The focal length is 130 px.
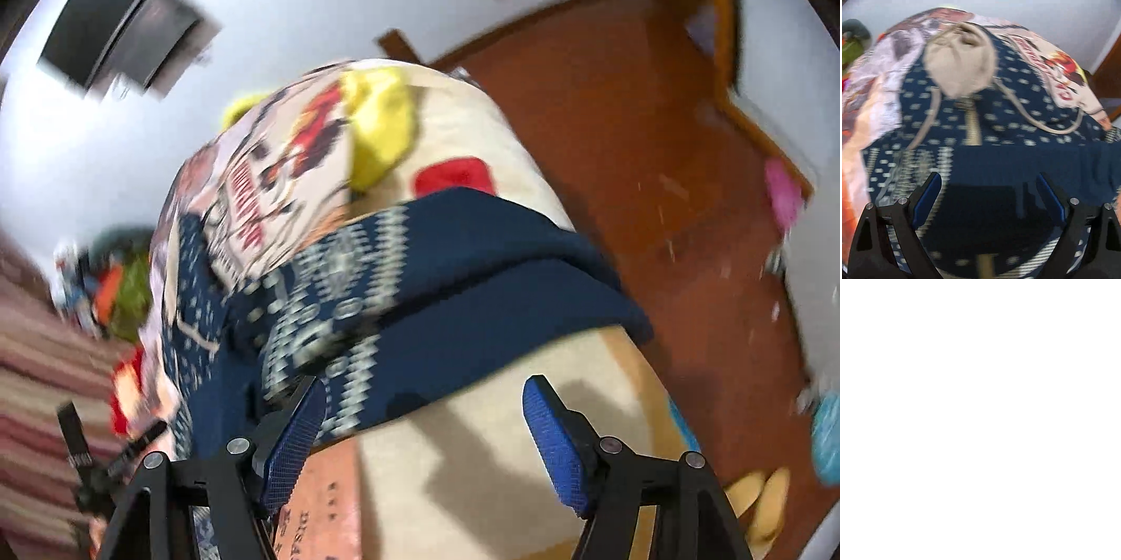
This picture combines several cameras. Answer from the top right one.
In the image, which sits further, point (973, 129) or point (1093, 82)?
point (1093, 82)

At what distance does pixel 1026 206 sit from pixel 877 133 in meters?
0.299

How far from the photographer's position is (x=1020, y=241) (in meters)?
0.114

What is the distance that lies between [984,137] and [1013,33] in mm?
415

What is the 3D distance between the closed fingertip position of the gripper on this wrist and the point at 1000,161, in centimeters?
4.2

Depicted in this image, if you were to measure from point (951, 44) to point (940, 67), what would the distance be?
7.0cm

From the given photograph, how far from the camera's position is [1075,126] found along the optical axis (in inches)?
7.34

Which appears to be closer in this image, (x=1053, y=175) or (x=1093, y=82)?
(x=1053, y=175)

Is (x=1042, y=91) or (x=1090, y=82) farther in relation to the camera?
(x=1090, y=82)

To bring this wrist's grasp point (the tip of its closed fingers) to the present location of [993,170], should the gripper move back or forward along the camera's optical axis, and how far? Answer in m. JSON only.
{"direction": "forward", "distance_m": 0.034}

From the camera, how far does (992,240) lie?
0.118 m

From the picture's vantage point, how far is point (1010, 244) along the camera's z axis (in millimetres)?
113

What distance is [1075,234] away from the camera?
0.038 m

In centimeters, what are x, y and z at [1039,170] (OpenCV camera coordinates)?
(7.6, 4.1, 15.9)

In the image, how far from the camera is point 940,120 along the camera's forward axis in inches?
7.49

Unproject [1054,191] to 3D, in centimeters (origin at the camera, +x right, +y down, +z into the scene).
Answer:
(5.0, 3.7, 7.5)

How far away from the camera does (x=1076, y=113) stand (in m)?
0.190

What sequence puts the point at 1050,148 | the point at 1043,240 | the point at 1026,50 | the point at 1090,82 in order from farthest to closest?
the point at 1090,82 > the point at 1026,50 > the point at 1050,148 > the point at 1043,240

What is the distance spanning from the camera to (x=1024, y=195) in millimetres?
144

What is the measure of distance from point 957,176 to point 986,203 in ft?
0.168

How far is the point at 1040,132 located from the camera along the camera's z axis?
0.186m

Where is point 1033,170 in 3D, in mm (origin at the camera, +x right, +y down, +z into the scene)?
(67, 41, 159)

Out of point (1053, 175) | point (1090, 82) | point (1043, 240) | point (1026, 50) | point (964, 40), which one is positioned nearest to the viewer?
point (1043, 240)

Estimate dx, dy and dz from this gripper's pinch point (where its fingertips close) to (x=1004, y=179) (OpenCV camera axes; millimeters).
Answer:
(21, 17, 27)

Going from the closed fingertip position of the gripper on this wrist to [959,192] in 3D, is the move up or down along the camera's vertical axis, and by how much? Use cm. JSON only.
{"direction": "down", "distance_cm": 3.3}

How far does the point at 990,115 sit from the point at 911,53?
34.6 cm

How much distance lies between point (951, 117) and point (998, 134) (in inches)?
2.94
